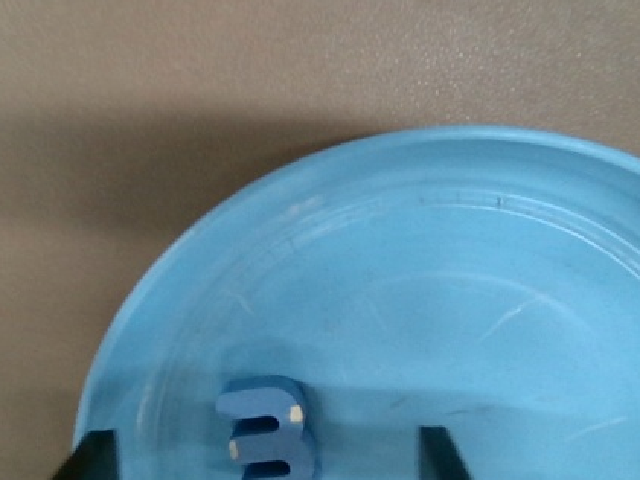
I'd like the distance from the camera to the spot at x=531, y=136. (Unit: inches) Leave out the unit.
5.2

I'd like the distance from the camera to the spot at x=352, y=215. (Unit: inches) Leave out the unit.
6.1

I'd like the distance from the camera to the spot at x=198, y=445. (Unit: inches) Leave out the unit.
6.8

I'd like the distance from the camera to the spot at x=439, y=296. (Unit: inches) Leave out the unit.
6.3

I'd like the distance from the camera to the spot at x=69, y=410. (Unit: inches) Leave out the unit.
7.0

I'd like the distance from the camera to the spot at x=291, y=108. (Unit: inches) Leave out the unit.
6.1

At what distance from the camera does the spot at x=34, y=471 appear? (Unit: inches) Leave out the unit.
7.2

